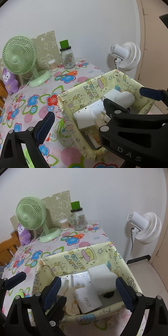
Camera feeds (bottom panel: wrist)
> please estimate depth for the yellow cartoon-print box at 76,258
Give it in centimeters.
About 20.1 cm.
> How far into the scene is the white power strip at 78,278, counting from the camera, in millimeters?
It's about 232 mm away.
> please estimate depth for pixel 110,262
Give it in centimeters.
About 20.0 cm from the camera.
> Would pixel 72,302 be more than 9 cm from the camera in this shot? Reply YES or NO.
YES
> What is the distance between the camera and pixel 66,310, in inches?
It's 5.4 in away.
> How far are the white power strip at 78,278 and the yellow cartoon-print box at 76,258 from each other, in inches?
Just about 2.7 in.
